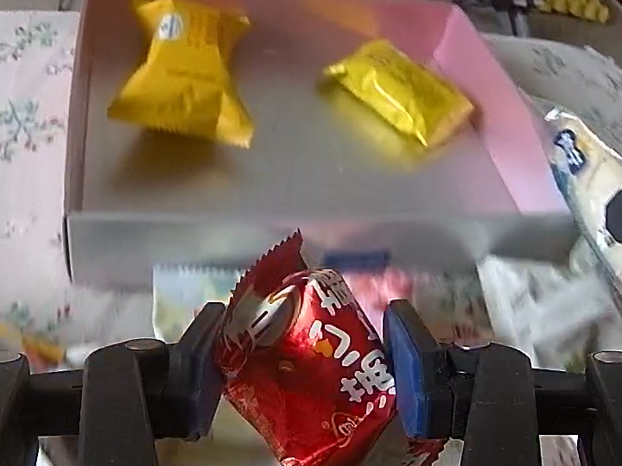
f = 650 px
<question>If the camera pans left, will the pink-walled box at (x=484, y=84) drift toward the middle of the frame?</question>
<answer>no</answer>
<question>Poking the large yellow packet at (x=181, y=84) so it drifts toward the smaller yellow packet at (x=397, y=101): left or right side, as the camera sees it?</question>
<answer>left</answer>
<question>To move the large yellow packet at (x=181, y=84) toward the middle of the image, do I slide it right or left?</question>
<answer>right</answer>
